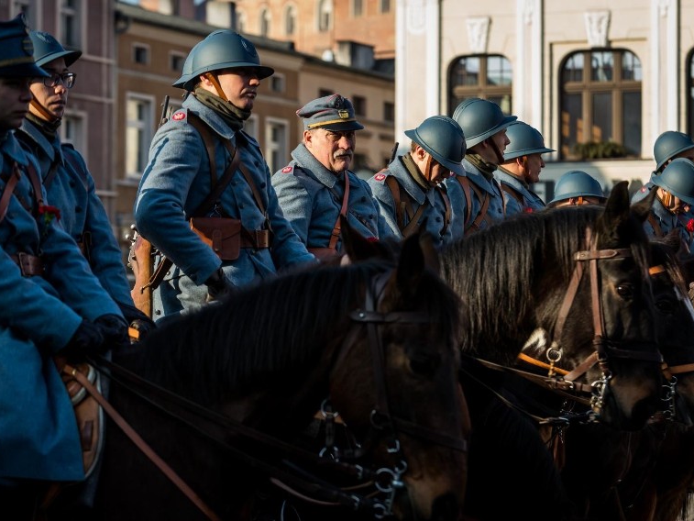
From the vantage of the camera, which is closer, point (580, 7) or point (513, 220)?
point (513, 220)

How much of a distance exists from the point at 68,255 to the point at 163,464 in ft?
3.31

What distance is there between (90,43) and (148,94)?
2963mm

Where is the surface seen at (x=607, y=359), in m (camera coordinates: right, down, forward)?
(1.15, 0.44, 6.96)

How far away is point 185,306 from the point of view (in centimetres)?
758

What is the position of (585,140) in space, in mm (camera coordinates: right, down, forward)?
(5744, -2883, 37980)

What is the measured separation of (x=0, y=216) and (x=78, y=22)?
43.5 metres

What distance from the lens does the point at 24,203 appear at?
5.60 m

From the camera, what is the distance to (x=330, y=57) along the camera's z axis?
61.1 meters

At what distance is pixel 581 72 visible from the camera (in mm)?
37917

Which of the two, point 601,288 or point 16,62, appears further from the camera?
point 601,288

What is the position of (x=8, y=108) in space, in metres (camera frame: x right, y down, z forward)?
(-1.15, -0.52, 5.36)

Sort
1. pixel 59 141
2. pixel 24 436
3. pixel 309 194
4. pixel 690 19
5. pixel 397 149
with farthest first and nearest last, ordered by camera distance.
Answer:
1. pixel 690 19
2. pixel 397 149
3. pixel 309 194
4. pixel 59 141
5. pixel 24 436

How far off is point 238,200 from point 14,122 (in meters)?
2.28

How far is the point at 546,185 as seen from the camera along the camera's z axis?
34752mm

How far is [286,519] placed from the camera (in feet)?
21.0

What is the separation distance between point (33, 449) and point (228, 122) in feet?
9.39

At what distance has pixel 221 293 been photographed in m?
6.93

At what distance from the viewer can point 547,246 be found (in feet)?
23.5

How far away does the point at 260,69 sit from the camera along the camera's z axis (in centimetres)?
764

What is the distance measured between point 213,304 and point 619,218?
247 cm

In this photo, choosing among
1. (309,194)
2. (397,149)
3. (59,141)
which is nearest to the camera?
(59,141)

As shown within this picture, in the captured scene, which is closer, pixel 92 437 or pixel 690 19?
pixel 92 437
